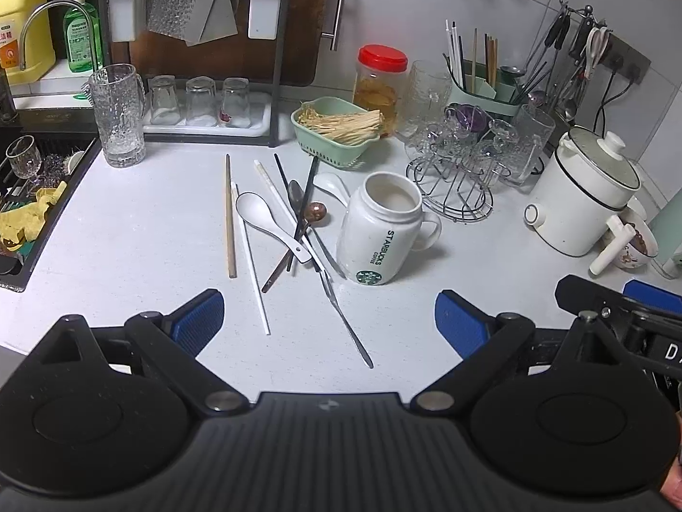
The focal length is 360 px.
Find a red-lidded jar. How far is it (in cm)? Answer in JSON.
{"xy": [383, 66], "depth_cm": 63.3}
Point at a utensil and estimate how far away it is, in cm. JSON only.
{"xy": [255, 211], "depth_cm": 53.1}
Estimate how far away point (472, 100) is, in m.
0.655
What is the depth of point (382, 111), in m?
0.696
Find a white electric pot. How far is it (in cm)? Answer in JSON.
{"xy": [588, 183], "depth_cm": 49.0}
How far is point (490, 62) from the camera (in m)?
0.646
